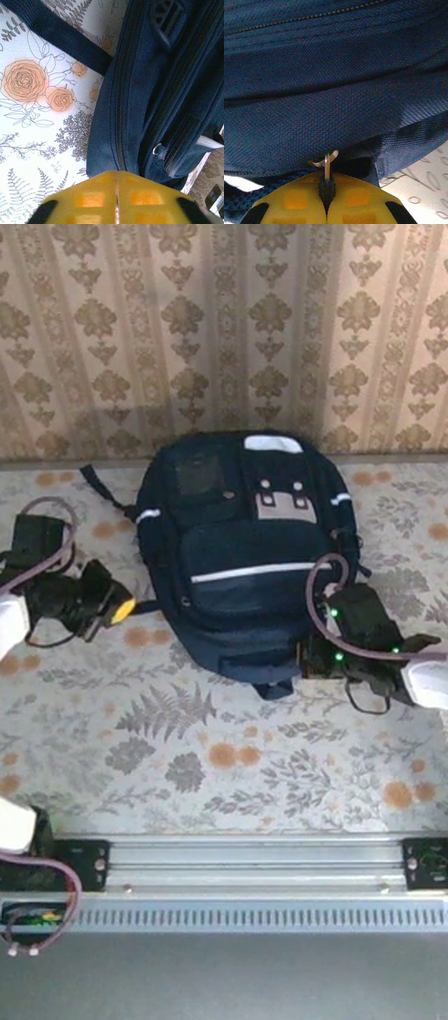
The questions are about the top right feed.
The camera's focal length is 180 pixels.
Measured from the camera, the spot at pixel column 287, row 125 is 0.080 metres away.
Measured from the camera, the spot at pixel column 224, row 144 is 0.082 metres away.
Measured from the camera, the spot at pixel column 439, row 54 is 0.093 metres away.
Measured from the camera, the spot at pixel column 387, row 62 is 0.091 metres away.
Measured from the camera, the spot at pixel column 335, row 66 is 0.090 metres away.
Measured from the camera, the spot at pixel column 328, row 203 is 0.067 metres away.
